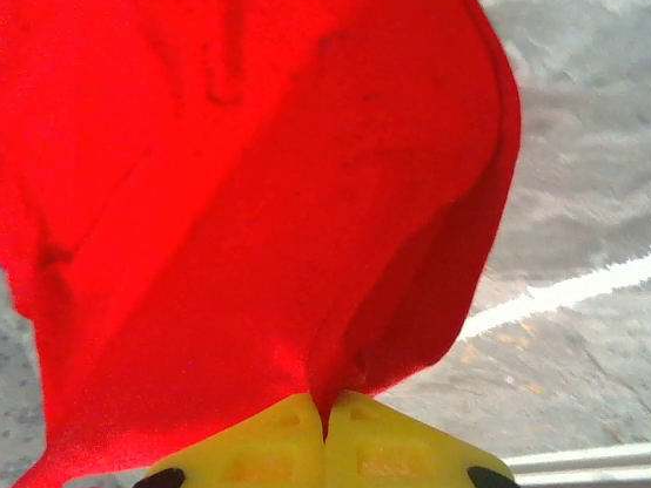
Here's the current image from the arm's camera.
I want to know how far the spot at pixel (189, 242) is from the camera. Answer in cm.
~27.9cm
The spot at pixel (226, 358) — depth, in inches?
~11.2in
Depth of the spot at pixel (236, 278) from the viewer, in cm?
~26.7cm
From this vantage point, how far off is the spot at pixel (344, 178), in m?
~0.223m
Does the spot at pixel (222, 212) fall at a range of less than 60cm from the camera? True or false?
true
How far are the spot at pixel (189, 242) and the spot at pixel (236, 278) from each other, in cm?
~3.9cm
